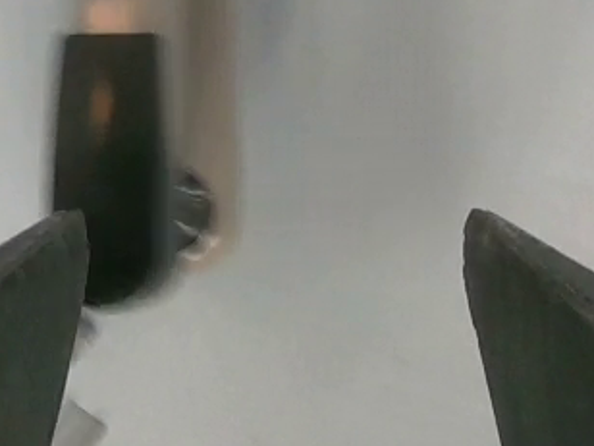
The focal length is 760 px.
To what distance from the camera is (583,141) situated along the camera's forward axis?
21.2cm

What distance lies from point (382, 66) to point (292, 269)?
67 mm

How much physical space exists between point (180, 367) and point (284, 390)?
0.113 feet

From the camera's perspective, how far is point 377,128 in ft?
0.722

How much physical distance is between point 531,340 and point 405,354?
12.5cm

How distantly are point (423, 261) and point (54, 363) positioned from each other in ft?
0.411

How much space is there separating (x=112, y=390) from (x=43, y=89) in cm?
10.1

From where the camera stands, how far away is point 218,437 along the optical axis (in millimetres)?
252

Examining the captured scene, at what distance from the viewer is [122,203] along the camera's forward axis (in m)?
0.172

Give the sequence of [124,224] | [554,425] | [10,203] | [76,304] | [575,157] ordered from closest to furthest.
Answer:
[554,425] < [76,304] < [124,224] < [575,157] < [10,203]

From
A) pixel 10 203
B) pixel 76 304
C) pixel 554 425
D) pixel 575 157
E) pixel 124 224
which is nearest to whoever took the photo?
pixel 554 425

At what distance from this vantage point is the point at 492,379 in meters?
0.135

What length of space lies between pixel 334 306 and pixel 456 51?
0.084 meters

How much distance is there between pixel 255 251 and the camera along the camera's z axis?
23.5 cm

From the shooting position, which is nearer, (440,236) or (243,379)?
(440,236)

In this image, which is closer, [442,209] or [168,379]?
[442,209]

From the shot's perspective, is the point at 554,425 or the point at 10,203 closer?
the point at 554,425

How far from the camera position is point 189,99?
21.4 cm

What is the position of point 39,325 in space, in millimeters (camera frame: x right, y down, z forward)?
(-41, 16, 122)

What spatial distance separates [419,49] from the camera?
213mm

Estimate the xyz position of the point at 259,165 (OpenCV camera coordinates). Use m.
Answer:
(-0.011, -0.018, 0.228)

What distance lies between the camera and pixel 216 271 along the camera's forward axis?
0.239m

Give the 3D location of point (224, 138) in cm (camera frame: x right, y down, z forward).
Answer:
(-2.2, -2.6, 22.5)
